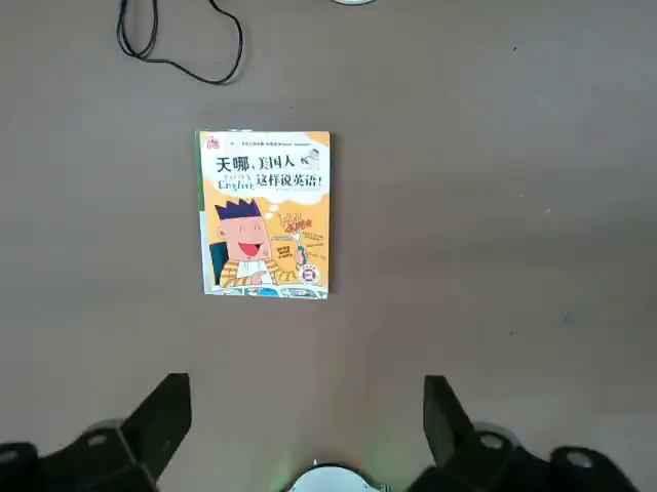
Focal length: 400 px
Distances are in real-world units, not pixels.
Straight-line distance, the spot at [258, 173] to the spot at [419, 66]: 25.9 cm.
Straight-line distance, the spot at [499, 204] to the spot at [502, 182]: 3.1 cm.
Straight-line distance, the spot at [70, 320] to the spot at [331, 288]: 42.9 cm.
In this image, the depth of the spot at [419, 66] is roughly 52.5 cm.
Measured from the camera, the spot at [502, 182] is 56.0 cm away.
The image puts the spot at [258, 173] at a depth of 54.7 cm.
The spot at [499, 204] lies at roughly 56.8 cm from the camera.
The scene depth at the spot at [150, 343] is 64.8 cm.
